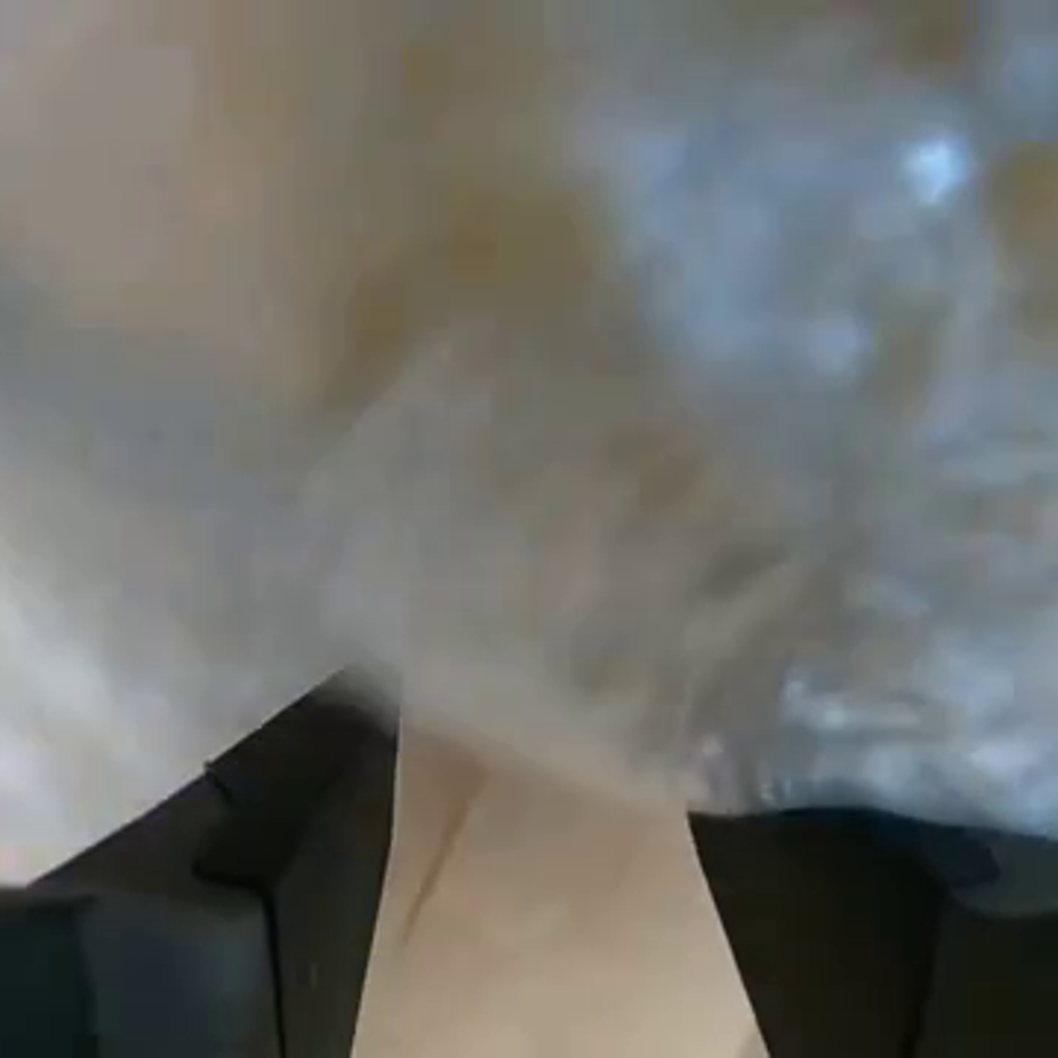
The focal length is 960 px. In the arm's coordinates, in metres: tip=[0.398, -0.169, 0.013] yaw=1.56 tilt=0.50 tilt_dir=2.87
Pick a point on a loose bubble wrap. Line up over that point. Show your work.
Loose bubble wrap: pixel (480, 559)
Where the gripper would land: (531, 700)
Error right in the image ~ -0.007 m
Error up in the image ~ 0.017 m
Image right, in the arm's axes = (cos(yaw), sin(yaw)) = (cos(1.56), sin(1.56)) = (0.011, 1.000)
Image up, in the arm's axes = (-sin(yaw), cos(yaw)) = (-1.000, 0.011)
Move = error right * image right + error up * image up = -0.007 * (0.011, 1.000) + 0.017 * (-1.000, 0.011) = (-0.017, -0.007) m
Goal = tip + move = (0.398, -0.169) + (-0.017, -0.007) = (0.381, -0.176) m
Length of the move = sqrt((-0.017)**2 + (-0.007)**2) = 0.018 m
Lined up before moving (within 0.02 m)? 0.018 < 0.02, so yes
